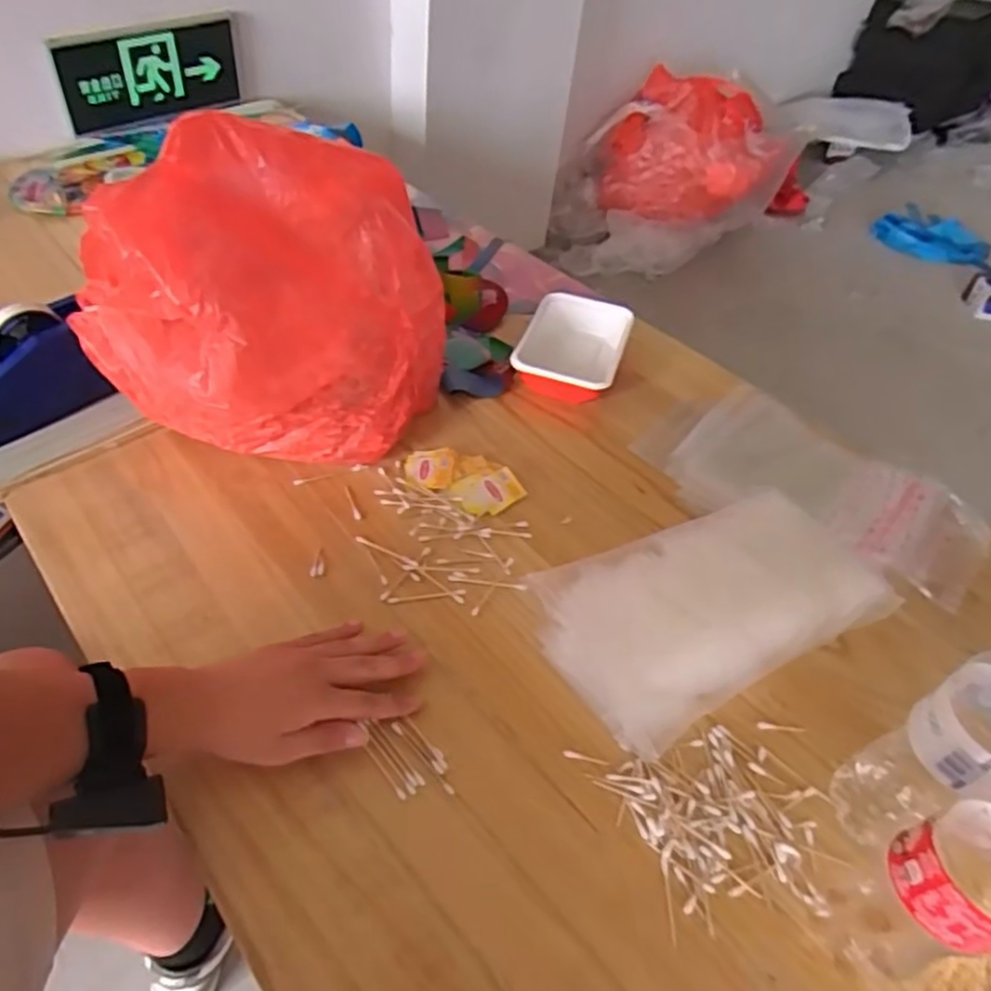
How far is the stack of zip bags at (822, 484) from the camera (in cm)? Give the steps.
Edges: (663, 419), (974, 577)
Actual size ≈ 35.6 cm
Size in pixels = √((974 − 663)² + (577 − 419)²) = 349 px
Focal length ≈ 720 px
Distance from the camera = focal length × actual size / size in pixels = 720 × 35.6 / 349 = 73.4 cm
